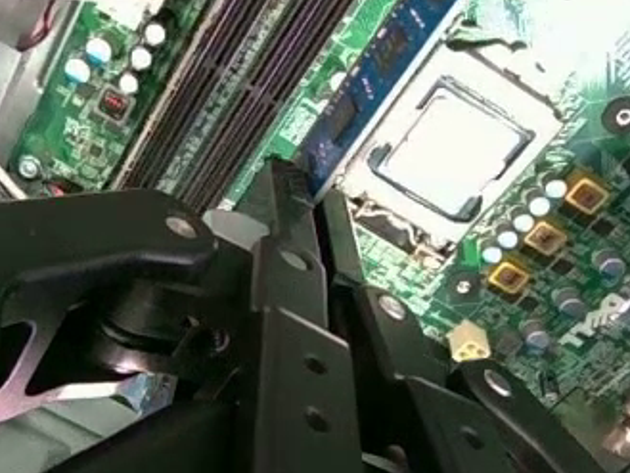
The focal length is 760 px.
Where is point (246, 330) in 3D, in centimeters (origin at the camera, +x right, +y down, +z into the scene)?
(-0.9, 1.3, 10.3)

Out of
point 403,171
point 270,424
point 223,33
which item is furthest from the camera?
point 403,171

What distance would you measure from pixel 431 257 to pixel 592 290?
58mm

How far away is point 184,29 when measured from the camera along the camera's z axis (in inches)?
8.79

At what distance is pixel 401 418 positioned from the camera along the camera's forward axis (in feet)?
0.339

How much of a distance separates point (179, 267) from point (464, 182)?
0.151 meters

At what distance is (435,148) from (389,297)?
0.112 metres

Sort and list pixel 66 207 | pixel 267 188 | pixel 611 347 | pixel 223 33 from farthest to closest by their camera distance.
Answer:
1. pixel 611 347
2. pixel 223 33
3. pixel 267 188
4. pixel 66 207

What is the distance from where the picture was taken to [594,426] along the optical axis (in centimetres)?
29.2

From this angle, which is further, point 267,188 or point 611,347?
point 611,347

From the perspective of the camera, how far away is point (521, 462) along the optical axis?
0.115m

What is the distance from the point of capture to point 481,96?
23.1cm

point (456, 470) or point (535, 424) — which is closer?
point (456, 470)

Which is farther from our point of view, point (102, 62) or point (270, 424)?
point (102, 62)

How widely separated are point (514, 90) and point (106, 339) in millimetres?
159

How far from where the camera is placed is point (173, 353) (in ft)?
0.373

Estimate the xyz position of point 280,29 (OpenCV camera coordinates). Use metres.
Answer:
(-0.010, -0.060, 0.222)

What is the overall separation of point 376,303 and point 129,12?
116mm

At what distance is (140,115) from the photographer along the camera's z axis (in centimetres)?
23.6

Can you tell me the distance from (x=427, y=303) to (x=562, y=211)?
2.15 inches

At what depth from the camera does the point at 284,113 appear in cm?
24.0

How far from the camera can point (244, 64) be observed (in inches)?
8.93

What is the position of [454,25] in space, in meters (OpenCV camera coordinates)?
(0.039, -0.060, 0.222)
